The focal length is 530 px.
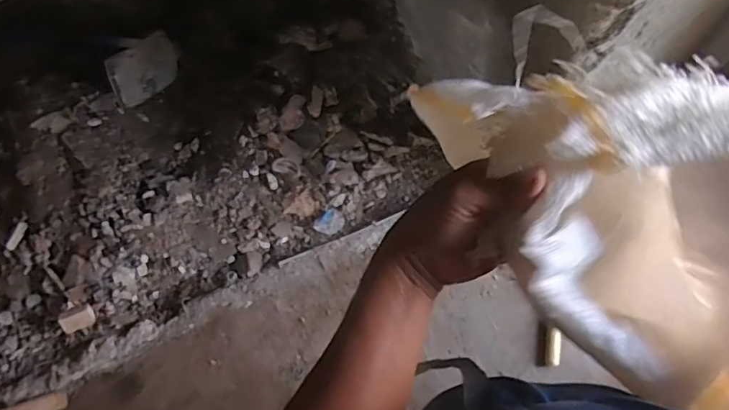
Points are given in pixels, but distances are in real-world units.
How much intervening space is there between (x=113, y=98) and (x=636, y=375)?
4.757ft

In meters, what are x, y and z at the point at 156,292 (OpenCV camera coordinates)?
(-0.546, 0.228, 1.413)

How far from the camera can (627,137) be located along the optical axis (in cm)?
31.9

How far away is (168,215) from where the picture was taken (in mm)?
1393

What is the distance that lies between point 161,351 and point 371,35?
1.032m

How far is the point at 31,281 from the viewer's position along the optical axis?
1.414 metres

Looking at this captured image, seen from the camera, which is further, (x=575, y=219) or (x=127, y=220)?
(x=127, y=220)

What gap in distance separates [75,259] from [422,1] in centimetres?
108.8

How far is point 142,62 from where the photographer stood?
4.720 ft

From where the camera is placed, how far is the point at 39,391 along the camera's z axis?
4.270 feet

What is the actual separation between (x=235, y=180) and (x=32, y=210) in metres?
0.512

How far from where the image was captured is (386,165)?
4.798 feet

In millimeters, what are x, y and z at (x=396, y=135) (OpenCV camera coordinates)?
(90, -199, 1495)

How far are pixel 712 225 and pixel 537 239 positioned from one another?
13.5cm

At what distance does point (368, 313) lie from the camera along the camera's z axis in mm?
390

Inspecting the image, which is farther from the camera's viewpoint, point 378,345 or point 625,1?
point 625,1

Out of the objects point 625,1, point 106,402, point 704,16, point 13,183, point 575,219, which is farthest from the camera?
point 13,183

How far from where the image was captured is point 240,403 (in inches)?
51.57

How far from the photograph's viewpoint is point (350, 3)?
157.3cm

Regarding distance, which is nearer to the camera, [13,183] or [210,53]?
[13,183]

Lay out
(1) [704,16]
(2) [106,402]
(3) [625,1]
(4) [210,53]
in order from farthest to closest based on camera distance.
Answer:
(4) [210,53] > (2) [106,402] > (1) [704,16] > (3) [625,1]

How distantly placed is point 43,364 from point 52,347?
8.0 centimetres

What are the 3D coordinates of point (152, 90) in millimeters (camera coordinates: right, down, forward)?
(-606, -328, 1516)
